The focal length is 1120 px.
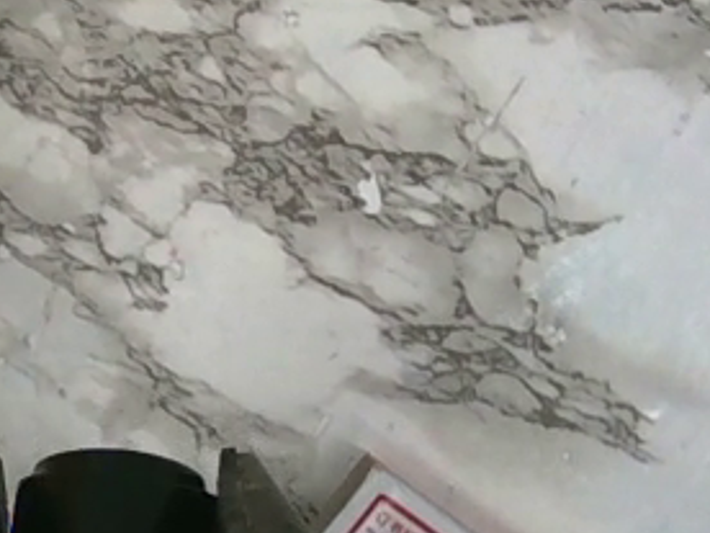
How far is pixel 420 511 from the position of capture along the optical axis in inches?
10.35

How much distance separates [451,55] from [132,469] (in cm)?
16.4

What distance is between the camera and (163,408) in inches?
10.79

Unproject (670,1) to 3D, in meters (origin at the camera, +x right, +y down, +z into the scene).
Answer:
(0.071, -0.061, 0.280)

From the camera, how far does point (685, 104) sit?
281 mm

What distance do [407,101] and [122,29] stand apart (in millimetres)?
71

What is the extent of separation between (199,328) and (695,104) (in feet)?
0.42

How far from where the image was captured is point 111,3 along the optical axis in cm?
27.1

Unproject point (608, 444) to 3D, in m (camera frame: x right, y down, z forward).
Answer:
(0.059, 0.043, 0.282)

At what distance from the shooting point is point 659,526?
28.3 cm

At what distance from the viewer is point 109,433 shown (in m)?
0.27

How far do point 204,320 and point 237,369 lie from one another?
0.01 meters

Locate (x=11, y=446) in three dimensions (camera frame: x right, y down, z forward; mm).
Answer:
(-87, 46, 272)

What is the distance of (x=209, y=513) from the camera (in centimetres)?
14.4

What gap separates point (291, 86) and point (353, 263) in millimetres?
45

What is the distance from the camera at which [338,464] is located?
0.28 meters

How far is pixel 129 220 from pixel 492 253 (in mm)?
88

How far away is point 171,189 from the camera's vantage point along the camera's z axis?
0.895ft
